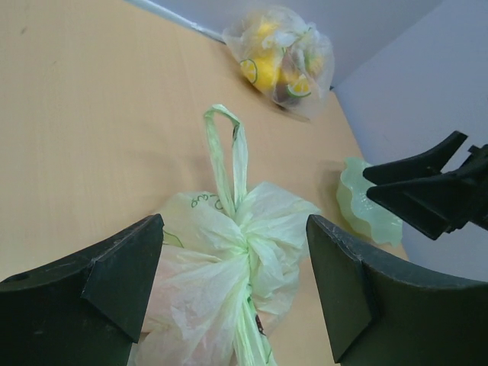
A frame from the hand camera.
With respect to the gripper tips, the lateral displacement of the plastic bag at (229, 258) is 0.011 meters left.
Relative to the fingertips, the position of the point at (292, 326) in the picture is lower.
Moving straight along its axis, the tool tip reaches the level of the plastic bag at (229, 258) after 0.050 meters.
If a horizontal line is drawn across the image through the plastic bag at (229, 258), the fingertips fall above it.
